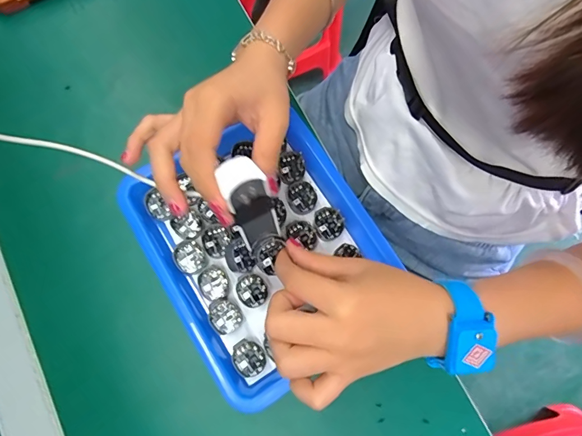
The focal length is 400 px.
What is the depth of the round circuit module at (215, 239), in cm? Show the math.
Edge pixels: (227, 228), (212, 257)
Physical size ≈ 2.9 cm
Apparent size = sqrt((227 - 212)^2 + (257 - 228)^2) = 33 px
Depth = focal length * physical size / apparent size = 400 * 2.9 / 33 = 35.2 cm
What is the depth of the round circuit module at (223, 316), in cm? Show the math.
Edge pixels: (226, 297), (226, 334)
Physical size ≈ 3.1 cm
Apparent size = 334 - 297 = 37 px
Depth = focal length * physical size / apparent size = 400 * 3.1 / 37 = 33.5 cm
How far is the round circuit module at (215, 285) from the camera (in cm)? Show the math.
Edge pixels: (212, 265), (212, 301)
Physical size ≈ 3.0 cm
Apparent size = 301 - 265 = 36 px
Depth = focal length * physical size / apparent size = 400 * 3.0 / 36 = 33.3 cm
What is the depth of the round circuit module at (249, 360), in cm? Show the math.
Edge pixels: (247, 339), (247, 377)
Physical size ≈ 3.1 cm
Apparent size = 377 - 339 = 38 px
Depth = focal length * physical size / apparent size = 400 * 3.1 / 38 = 32.6 cm
